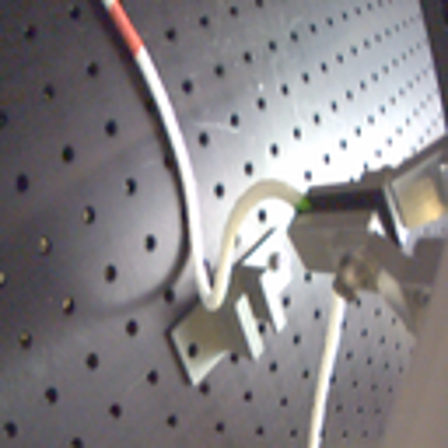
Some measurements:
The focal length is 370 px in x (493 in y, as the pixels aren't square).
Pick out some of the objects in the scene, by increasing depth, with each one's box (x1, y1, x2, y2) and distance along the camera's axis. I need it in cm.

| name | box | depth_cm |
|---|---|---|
| white cable | [136, 46, 210, 304] | 17.7 |
| metal bracket | [172, 231, 290, 385] | 20.3 |

